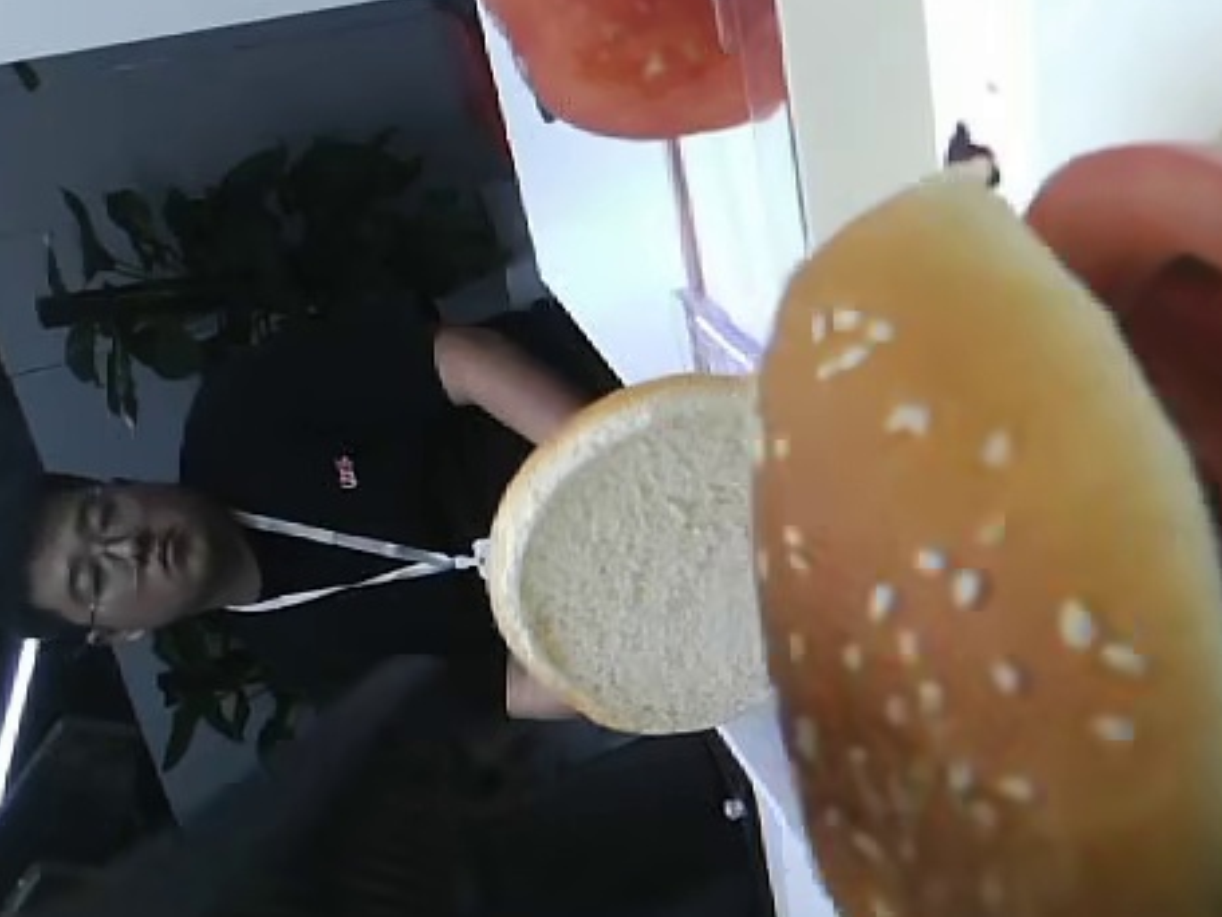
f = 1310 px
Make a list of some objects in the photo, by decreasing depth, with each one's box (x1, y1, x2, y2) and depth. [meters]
green potted plant: [155, 619, 303, 772], 3.536 m
green potted plant: [38, 131, 509, 424], 3.282 m
cut bread bun half: [488, 375, 769, 735], 0.299 m

